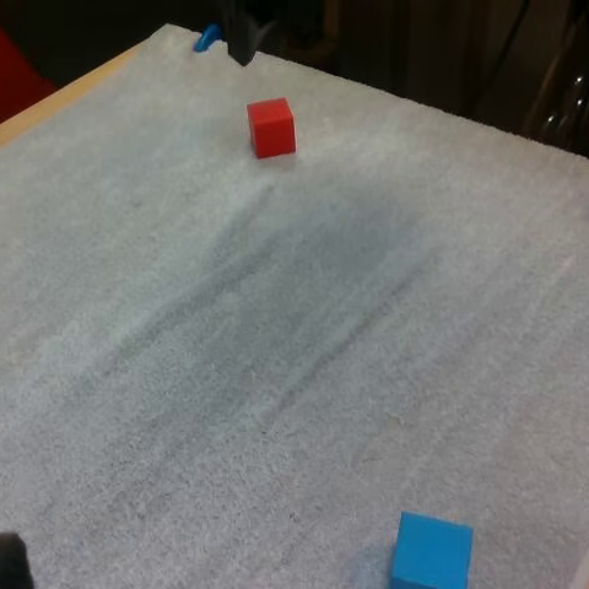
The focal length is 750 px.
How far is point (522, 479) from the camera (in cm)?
42.4
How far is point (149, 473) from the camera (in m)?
0.45
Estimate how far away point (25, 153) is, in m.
0.69
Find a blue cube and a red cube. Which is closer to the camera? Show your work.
Blue cube: at (432, 554), depth ≈ 38.3 cm
Red cube: at (271, 129), depth ≈ 63.7 cm
Compare the depths: 38.3 < 63.7
Closer to the camera: blue cube
